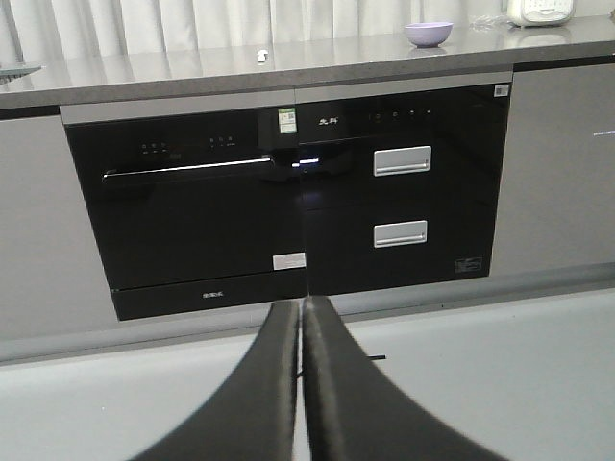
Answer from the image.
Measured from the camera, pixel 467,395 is 1.23 m away.
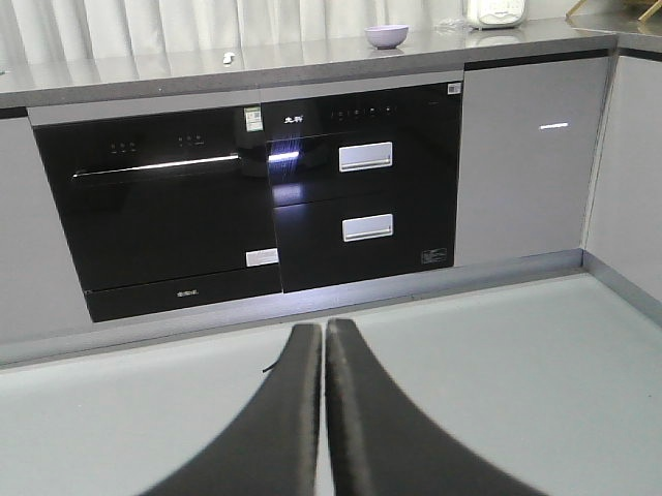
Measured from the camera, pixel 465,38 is 1.60 m away.
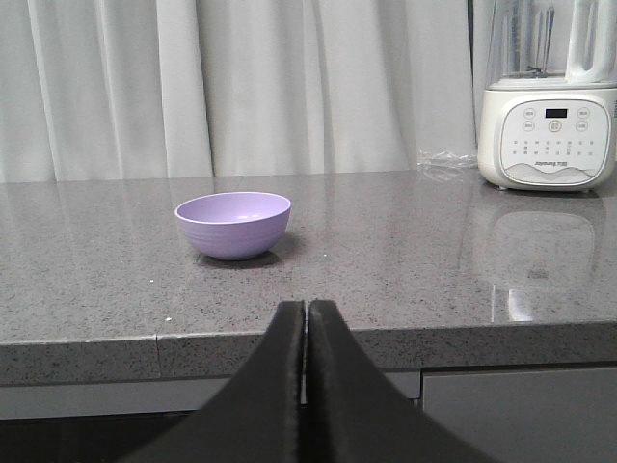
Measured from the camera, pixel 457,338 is 0.40 m away.
